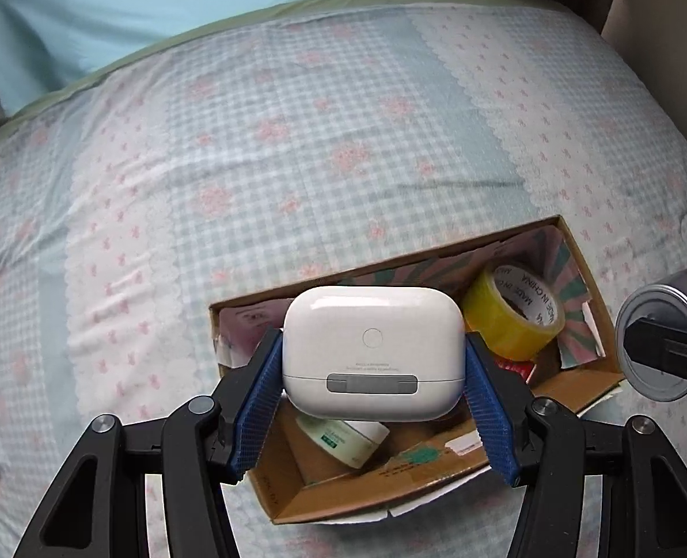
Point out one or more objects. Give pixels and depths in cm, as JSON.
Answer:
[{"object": "open cardboard box", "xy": [582, 272], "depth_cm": 26.2}, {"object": "white earbud case", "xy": [371, 351], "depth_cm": 10.1}]

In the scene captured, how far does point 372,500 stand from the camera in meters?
0.211

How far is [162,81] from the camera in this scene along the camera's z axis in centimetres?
45.6

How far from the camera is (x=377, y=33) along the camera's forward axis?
478 mm

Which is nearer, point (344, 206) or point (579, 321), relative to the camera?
point (579, 321)

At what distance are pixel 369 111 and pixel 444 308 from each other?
0.391 m

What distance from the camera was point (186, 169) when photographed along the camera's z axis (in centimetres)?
40.0

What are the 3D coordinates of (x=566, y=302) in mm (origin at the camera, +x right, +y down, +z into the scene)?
(215, 27, 295)

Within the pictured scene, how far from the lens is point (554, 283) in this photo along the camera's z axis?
309 millimetres

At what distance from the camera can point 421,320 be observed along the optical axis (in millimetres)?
103

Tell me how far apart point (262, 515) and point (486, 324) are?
0.928 feet

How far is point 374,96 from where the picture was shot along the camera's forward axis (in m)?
0.433

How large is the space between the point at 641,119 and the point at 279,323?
696 millimetres

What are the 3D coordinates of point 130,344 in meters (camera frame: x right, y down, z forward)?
(-0.238, 0.077, 0.339)

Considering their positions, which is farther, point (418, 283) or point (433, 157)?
point (433, 157)

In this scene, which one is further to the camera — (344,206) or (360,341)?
(344,206)

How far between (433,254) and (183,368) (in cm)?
26.9

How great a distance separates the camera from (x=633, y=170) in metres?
0.396
